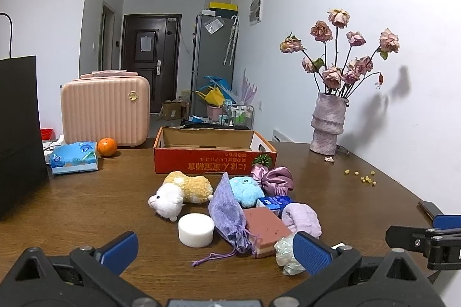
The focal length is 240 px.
> To line the white round sponge up vertically with the lilac towel roll in the picture, must the white round sponge slide to the left?
no
> If the lilac towel roll is dragged toward the white round sponge, which side of the lilac towel roll trails, right or left?
right
